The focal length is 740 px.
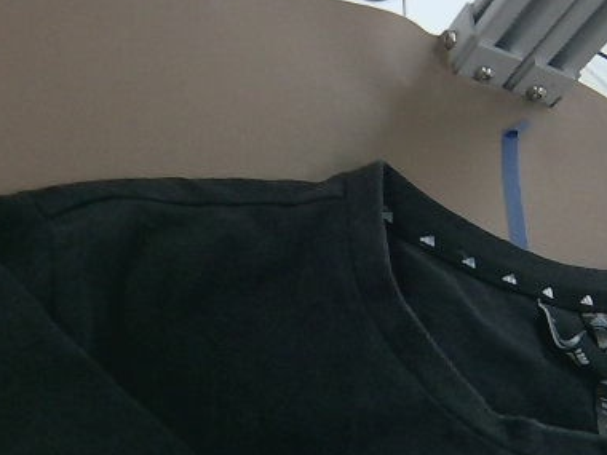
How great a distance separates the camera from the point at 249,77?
335mm

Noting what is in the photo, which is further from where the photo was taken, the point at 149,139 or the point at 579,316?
the point at 579,316

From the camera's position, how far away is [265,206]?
289mm

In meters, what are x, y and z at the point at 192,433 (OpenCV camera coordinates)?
(-0.035, 0.065, 0.231)

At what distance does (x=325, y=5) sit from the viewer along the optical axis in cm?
38.2

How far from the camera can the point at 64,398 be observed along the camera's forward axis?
21.5 cm

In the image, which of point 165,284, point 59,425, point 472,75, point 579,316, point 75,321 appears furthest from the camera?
point 472,75

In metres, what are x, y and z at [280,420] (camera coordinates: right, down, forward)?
(-0.008, 0.064, 0.245)

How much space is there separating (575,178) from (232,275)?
0.21 meters

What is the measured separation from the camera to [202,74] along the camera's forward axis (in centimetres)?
32.6

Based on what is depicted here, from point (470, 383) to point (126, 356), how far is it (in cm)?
13.1

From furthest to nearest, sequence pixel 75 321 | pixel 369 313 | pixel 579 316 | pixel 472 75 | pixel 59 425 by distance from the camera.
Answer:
pixel 472 75 > pixel 579 316 > pixel 369 313 > pixel 75 321 > pixel 59 425

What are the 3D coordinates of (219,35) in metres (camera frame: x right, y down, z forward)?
(-0.038, -0.087, 0.342)

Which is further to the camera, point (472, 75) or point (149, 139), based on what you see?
point (472, 75)

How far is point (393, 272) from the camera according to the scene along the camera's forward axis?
0.988 feet

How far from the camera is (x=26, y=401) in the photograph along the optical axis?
0.693ft

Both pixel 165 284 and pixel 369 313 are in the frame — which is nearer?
pixel 165 284

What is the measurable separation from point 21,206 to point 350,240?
0.394ft

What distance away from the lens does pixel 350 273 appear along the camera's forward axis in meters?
0.28

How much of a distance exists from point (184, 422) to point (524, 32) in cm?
25.2

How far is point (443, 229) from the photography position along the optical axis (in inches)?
12.64

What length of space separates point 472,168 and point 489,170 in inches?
0.42

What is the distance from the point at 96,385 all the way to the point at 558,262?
21.4 centimetres
